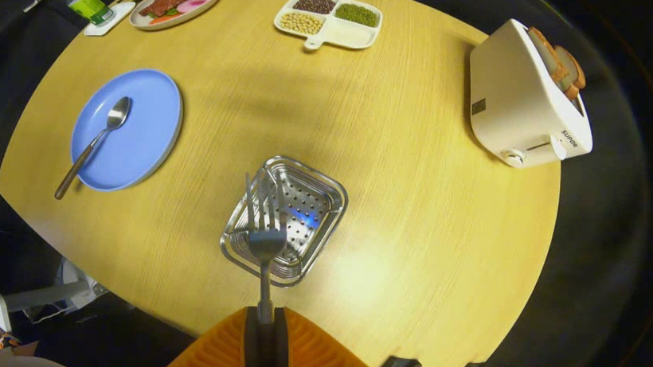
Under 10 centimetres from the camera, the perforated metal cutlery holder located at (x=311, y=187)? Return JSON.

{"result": false}

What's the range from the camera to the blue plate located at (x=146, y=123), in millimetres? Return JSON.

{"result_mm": 297}

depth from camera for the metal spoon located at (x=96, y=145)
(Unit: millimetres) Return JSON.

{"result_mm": 281}

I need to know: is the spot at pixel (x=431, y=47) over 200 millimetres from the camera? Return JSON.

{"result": true}

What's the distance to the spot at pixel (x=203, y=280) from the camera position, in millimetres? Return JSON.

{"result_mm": 268}

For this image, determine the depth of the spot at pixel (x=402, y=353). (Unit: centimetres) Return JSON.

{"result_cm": 27.6}

